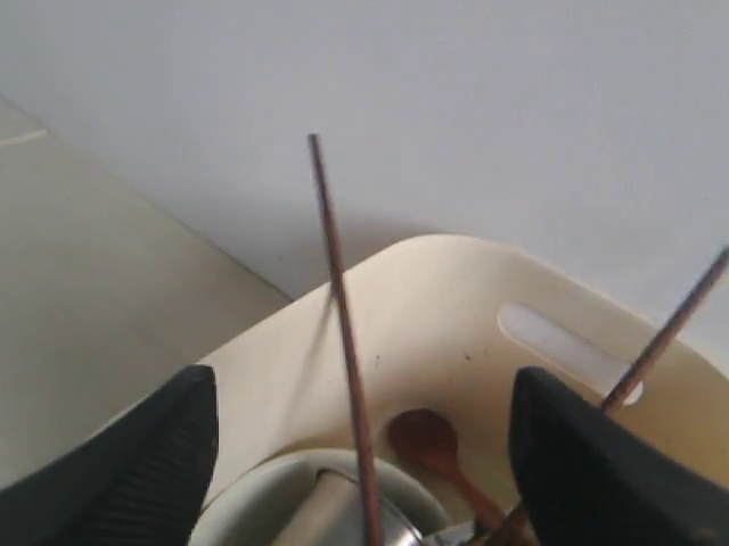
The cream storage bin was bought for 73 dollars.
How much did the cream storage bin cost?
The cream storage bin cost 73 dollars.
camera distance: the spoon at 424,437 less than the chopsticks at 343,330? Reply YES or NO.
NO
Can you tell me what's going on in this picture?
Two dark gripper fingers reach toward a cream-coloured bin holding thin brown sticks, a reddish-brown spoon, a pale round container and a shiny metal object.
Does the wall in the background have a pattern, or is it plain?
The wall is plain, with no visible pattern.
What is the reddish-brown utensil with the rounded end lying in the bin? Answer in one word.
Spoon
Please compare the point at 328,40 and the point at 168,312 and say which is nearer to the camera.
the point at 328,40
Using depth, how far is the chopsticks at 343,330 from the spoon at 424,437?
11.6 cm
